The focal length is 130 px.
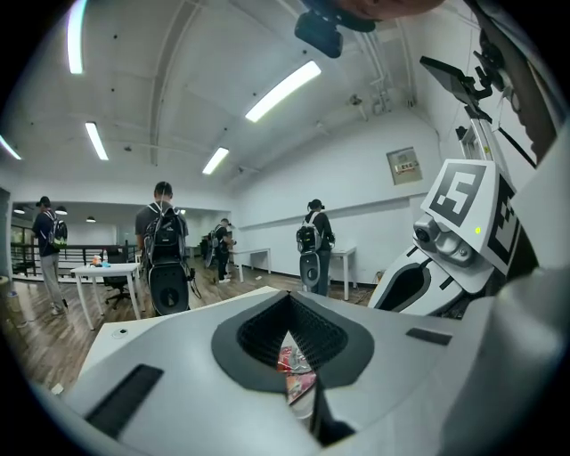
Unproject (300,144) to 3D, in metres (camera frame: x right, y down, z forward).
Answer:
(0.313, -1.839, 2.819)

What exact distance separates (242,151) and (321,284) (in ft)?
11.33

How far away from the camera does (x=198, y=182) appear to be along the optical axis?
371.2 cm

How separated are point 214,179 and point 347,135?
13.487ft

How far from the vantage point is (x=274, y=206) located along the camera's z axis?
3413 mm

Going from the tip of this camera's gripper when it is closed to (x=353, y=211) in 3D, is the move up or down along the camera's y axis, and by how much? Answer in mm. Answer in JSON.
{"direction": "up", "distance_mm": 287}

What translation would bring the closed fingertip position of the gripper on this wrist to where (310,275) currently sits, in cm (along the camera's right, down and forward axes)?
(31.6, 65.5, 166.6)

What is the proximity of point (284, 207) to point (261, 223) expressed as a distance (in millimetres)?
971

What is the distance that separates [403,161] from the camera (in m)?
1.58

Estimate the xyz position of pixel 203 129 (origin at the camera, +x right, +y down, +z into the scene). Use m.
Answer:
(-1.808, -2.062, 2.274)

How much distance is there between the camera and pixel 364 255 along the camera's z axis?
213.9 cm

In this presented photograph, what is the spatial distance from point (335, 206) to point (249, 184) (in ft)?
9.42

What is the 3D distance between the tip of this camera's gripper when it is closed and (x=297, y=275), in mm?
3197

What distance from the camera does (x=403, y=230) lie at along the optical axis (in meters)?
1.72

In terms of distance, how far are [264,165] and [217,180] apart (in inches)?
71.87

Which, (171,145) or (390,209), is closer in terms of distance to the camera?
(390,209)

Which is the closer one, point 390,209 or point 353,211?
point 390,209

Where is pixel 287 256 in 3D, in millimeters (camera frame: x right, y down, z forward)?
(6, 802, 3260)

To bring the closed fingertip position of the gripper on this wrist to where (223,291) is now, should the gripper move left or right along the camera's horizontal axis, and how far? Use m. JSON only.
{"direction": "left", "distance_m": 1.292}

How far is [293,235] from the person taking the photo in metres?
3.12

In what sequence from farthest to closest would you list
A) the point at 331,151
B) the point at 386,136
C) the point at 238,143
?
the point at 238,143
the point at 331,151
the point at 386,136

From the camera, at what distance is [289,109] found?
203.2cm

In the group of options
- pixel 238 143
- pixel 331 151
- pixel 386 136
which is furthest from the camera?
pixel 238 143

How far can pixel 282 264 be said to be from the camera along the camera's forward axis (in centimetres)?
336.3

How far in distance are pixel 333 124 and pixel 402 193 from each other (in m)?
1.78

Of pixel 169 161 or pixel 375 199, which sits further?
pixel 169 161

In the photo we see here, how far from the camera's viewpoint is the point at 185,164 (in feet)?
10.63
